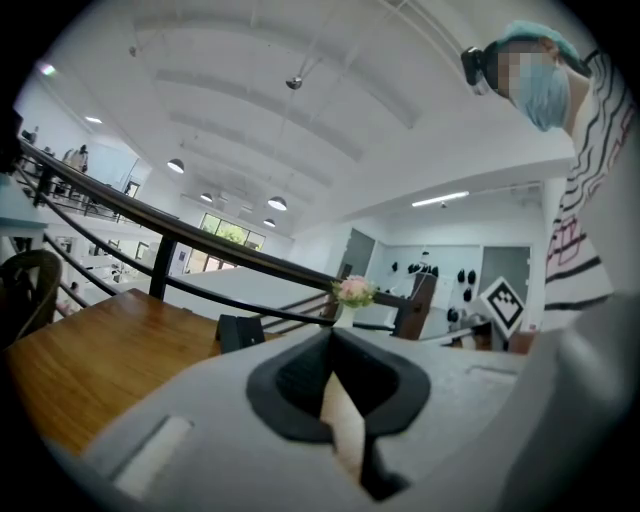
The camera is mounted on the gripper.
- is the point at (240, 331) further away than 16 centimetres from cam
Reply YES or NO.
- YES.
- Range to the point at (365, 249)? Reply in plain English.
- The camera is 421 centimetres from the point at (365, 249).
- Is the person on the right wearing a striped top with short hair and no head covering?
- No, the person's head is covered by a light teal cap.
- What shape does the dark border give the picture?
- The dark corners give the picture a rounded, fisheye look.
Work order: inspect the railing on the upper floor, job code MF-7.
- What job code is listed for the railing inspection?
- Job code MF-7
- Tell me how far it is between the point at (383, 129) and the point at (338, 232). Reply in plain English.
- It comes to 251 centimetres.
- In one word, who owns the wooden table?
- Unknown
- I'd like to know which is nearer the camera: the point at (338, 232) or the point at (257, 289). Reply in plain English.
- That would be the point at (257, 289).
